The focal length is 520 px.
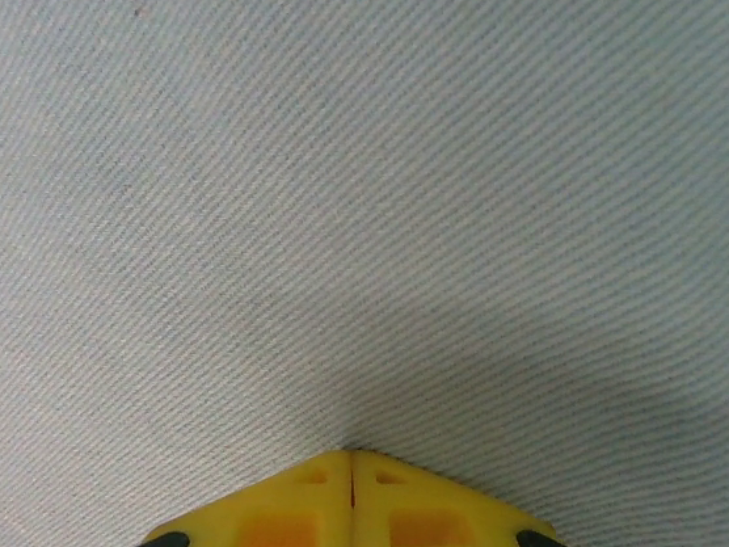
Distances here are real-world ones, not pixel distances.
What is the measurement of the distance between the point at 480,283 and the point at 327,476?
0.124ft

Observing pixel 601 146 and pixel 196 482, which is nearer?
pixel 601 146

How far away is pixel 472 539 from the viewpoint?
0.210 feet

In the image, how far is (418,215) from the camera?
0.075 meters

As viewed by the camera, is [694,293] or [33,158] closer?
[694,293]

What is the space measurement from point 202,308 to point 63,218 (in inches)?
1.22

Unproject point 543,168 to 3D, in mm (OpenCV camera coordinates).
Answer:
(23, -14, 68)

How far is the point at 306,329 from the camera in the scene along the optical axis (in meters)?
0.086

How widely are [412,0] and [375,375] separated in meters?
0.055

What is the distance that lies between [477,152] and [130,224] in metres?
0.059

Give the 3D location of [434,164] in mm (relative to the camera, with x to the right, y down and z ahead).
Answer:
(10, -15, 72)

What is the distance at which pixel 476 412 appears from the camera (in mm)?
83

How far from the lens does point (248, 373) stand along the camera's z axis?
0.092 m

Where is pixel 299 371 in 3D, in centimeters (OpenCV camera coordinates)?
(-1.1, 1.7, 8.9)

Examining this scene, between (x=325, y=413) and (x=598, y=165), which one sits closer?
(x=598, y=165)

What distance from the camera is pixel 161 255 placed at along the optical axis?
8.9 cm

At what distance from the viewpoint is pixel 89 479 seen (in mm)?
114

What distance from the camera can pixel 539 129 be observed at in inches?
2.64

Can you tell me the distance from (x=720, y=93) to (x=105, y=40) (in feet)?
0.277

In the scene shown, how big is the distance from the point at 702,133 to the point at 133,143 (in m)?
0.081

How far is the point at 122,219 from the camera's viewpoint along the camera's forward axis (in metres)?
0.088
